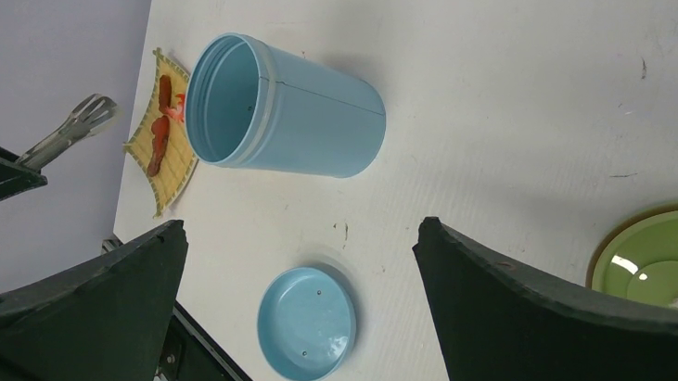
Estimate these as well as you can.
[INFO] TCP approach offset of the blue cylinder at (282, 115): 0.141 meters
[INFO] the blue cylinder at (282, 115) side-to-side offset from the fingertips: 0.014 meters left
